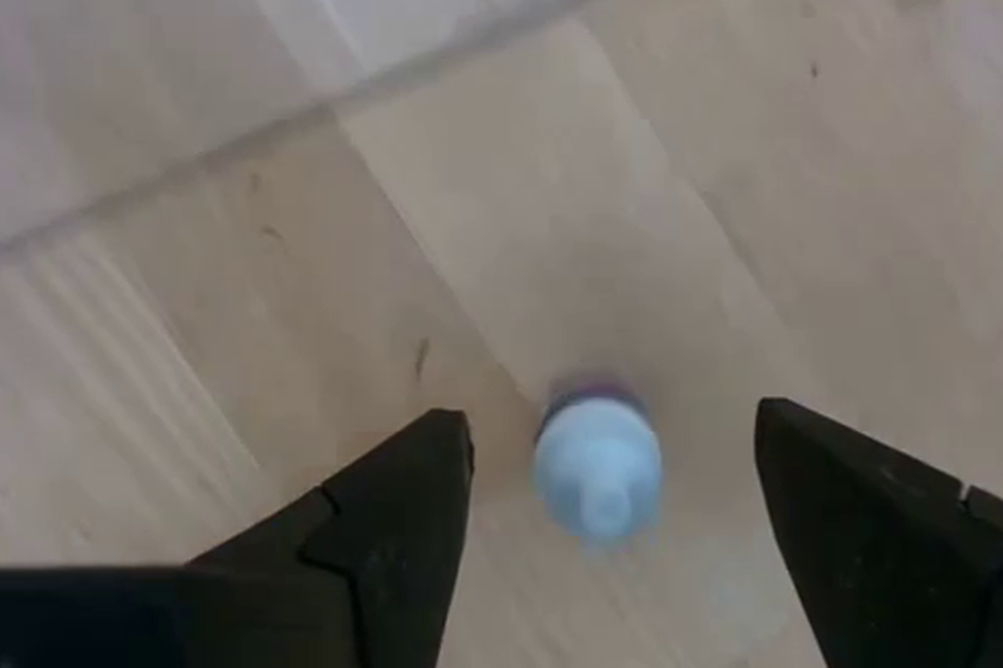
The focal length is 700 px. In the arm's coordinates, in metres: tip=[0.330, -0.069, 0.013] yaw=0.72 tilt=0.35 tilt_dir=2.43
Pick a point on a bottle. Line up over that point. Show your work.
Bottle: pixel (595, 445)
Spot straight below the gripper: (613, 421)
Error right in the image ≈ -0.003 m
Error up in the image ≈ -0.003 m
Image right, in the arm's axes = (cos(yaw), sin(yaw)) = (cos(0.72), sin(0.72)) = (0.752, 0.659)
Image up, in the arm's axes = (-sin(yaw), cos(yaw)) = (-0.659, 0.752)
Move = error right * image right + error up * image up = -0.003 * (0.752, 0.659) + (-0.003) * (-0.659, 0.752) = (0.000, -0.004) m
New position = tip + move = (0.330, -0.069) + (0.000, -0.004) = (0.330, -0.073) m
Distance to move = sqrt(0.000^2 + (-0.004)^2) = 0.004 m
Lined up to begin with (within 0.02 m)? 0.004 < 0.02, so yes
